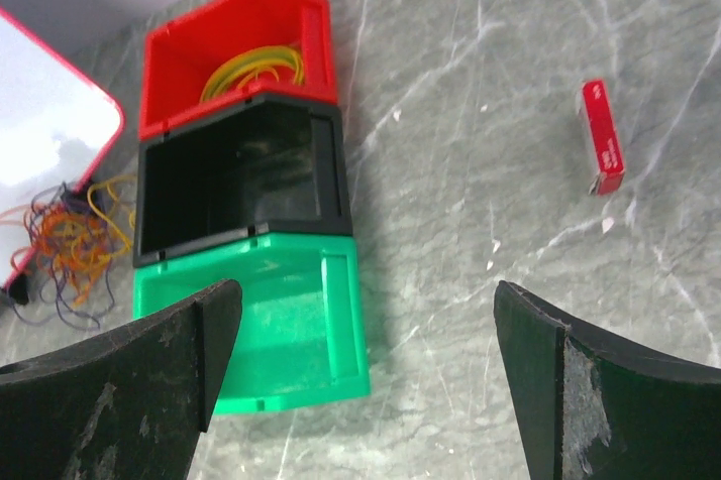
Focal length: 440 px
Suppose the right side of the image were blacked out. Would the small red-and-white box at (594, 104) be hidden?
yes

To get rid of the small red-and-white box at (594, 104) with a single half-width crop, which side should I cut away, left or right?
right

